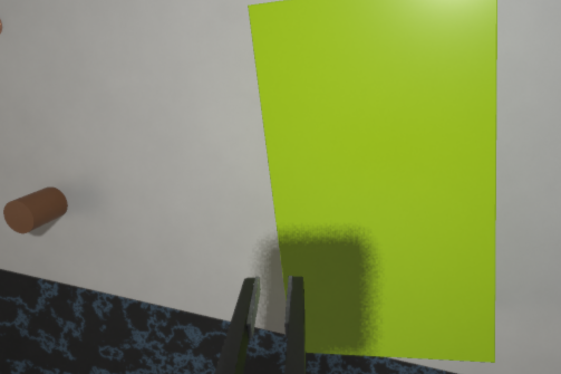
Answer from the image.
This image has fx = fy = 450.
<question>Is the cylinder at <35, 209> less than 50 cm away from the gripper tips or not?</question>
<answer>yep</answer>
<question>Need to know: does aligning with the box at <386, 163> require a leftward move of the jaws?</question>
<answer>nope</answer>
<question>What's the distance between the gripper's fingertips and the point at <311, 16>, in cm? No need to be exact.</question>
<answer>16</answer>
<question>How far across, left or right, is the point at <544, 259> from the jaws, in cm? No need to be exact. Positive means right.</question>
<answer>18</answer>
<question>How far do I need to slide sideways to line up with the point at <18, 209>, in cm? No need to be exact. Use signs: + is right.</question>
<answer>-23</answer>
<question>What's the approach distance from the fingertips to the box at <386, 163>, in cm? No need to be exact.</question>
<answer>11</answer>
